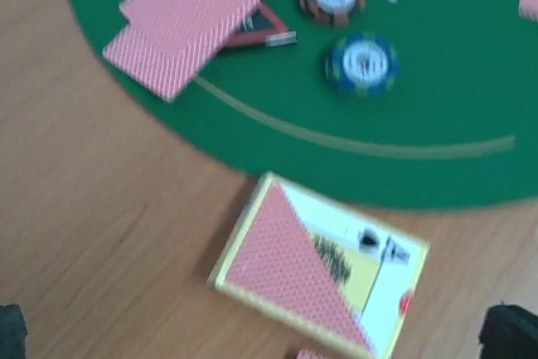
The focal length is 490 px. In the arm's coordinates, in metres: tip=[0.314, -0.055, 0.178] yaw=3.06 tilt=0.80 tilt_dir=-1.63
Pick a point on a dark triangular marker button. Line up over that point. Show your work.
Dark triangular marker button: pixel (261, 33)
Going straight down, the gripper lands at: (259, 345)
Error right in the image ≈ 0.002 m
Error up in the image ≈ 0.182 m
Image right, in the arm's axes = (cos(yaw), sin(yaw)) = (cos(3.06), sin(3.06)) = (-0.997, 0.082)
Image up, in the arm's axes = (-sin(yaw), cos(yaw)) = (-0.082, -0.997)
Move = error right · image right + error up · image up = 0.002 · (-0.997, 0.082) + 0.182 · (-0.082, -0.997) = (-0.017, -0.181) m
Target = tip + move = (0.314, -0.055) + (-0.017, -0.181) = (0.297, -0.236) m
Length of the move = √((-0.017)² + (-0.181)²) = 0.182 m
Lined up before the move (within 0.02 m)? 0.182 ≥ 0.02, so no
